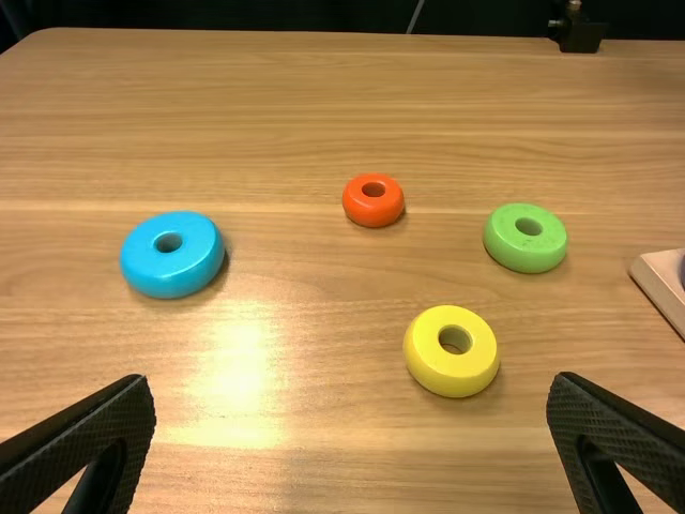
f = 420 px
| 3D dist the point at x=512, y=424 to the point at x=224, y=226 (cm) | 21.4 |
| more remote of the point at x=512, y=424 and the point at x=308, y=24 | point at x=308, y=24 |
| farther from viewpoint the point at x=236, y=334 vs the point at x=214, y=412 | point at x=236, y=334 |
